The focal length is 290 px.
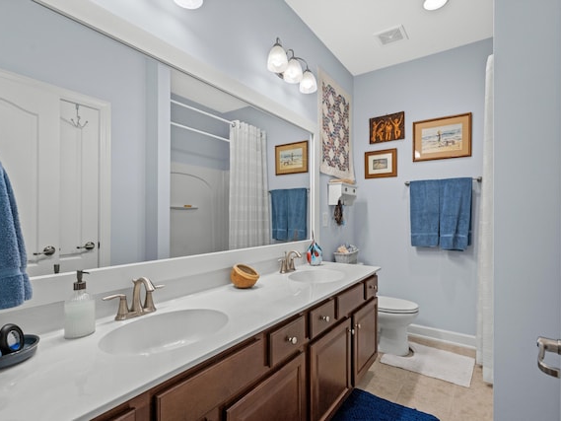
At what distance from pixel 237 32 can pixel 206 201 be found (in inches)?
39.8

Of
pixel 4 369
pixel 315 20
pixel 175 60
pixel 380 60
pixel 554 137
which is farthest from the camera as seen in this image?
pixel 380 60

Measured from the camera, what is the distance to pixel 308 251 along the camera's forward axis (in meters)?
2.23

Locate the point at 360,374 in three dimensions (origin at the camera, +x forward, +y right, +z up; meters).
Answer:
(1.80, 0.50, -1.02)

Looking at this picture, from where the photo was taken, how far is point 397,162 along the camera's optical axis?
2.84 meters

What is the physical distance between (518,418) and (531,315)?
1.38 ft

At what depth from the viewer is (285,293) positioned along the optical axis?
142 centimetres

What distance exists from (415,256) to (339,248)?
762 millimetres

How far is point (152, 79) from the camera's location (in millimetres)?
1273

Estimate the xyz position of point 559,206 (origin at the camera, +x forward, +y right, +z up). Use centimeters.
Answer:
(102, 101, 1)

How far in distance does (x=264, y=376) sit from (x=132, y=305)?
0.56 m

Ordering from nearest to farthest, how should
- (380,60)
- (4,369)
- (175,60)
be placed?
(4,369)
(175,60)
(380,60)

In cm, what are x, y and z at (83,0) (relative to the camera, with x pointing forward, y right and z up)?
(103, -69, 74)

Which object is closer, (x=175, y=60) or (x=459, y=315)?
(x=175, y=60)

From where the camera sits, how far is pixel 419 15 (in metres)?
2.16

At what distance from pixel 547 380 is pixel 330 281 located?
998 mm

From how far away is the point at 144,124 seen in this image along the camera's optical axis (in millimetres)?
1237

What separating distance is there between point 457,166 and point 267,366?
242 cm

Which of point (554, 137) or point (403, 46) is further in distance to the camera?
point (403, 46)

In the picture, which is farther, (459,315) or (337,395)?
(459,315)

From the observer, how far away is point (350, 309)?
1679 mm

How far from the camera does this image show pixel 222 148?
5.24ft

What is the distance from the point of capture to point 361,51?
2.64 m
